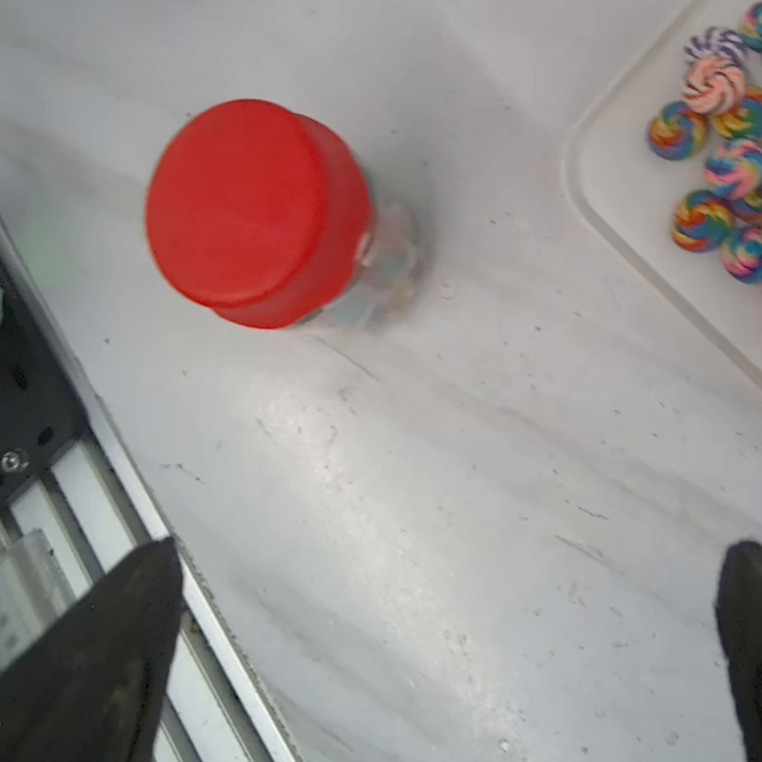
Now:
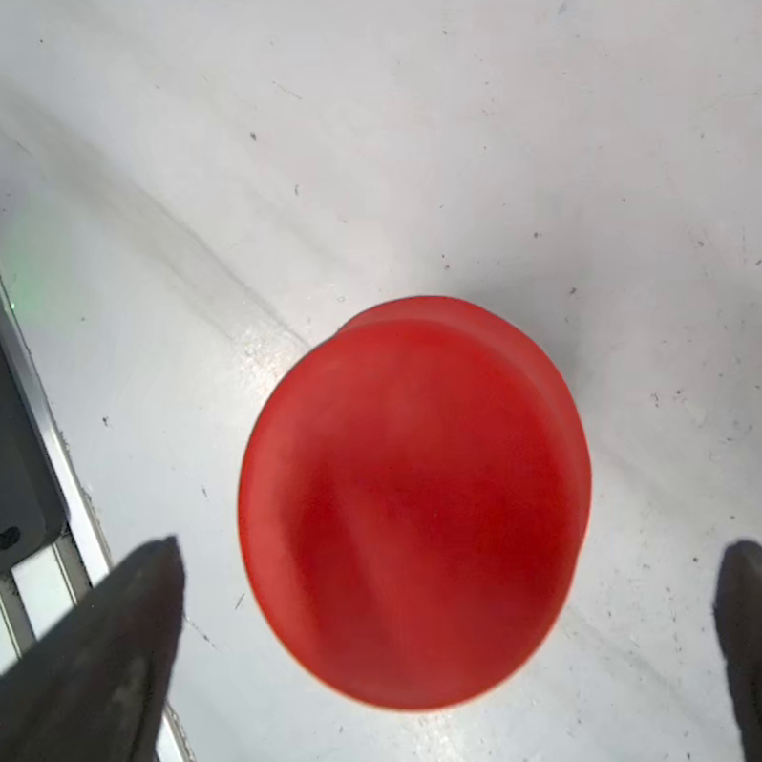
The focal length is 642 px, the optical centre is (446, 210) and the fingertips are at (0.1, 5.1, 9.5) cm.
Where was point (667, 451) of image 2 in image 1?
[507, 256]
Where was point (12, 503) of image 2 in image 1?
[46, 411]
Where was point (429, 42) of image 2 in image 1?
[300, 20]
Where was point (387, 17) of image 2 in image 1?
[268, 11]
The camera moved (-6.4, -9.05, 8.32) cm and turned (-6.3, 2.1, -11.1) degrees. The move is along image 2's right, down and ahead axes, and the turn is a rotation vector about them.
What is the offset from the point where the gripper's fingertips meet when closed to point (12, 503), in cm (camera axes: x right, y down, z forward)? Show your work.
In image 1: (46, 411)
Lens distortion: small
Without the rotation = (46, 411) rotated by (6.3, -2.1, 11.1) degrees = (-3, 258)
Parallax in y = 258 - 503 = -245 px
Pixels from centre = 258 - 210 = 48 px
Depth = (focal length · move down - pixels from centre · move ahead) / parallax = (642 · (-9.05) - 48 · 8.32) / (-245) = (-5810.1 - 399.36) / (-245) = -6209.46 / (-245) = 25.3 cm
Right of the camera ≈ -17.1 cm
Down from the camera ≈ 10.8 cm
Offset = (right, down, depth) - fingertips = (-17.1, 10.8, 25.3) - (0.1, 5.1, 9.5) = (-17.2, 5.7, 15.8) cm
If I closed now, would that point be between the fingertips? no
